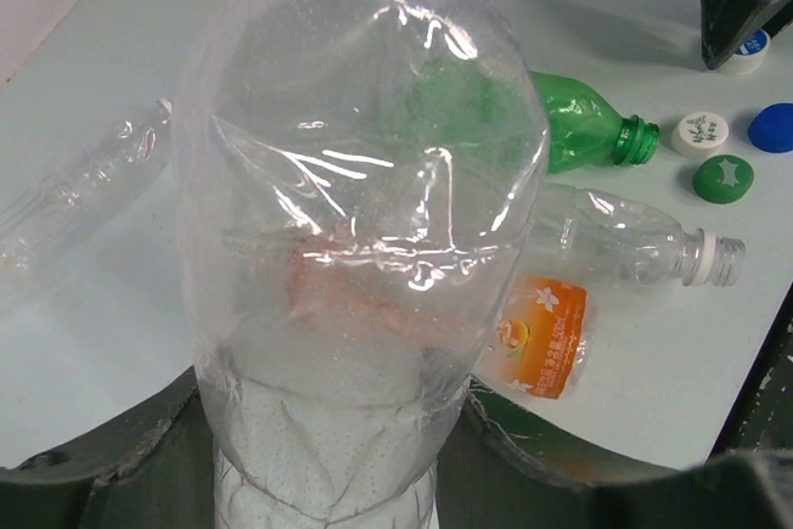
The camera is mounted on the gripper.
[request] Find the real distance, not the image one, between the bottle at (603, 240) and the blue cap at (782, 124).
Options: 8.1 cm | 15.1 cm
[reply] 15.1 cm
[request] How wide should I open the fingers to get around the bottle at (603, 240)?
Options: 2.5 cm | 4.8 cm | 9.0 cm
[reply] 4.8 cm
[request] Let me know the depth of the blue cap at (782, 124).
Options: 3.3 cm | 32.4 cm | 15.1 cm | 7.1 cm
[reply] 32.4 cm
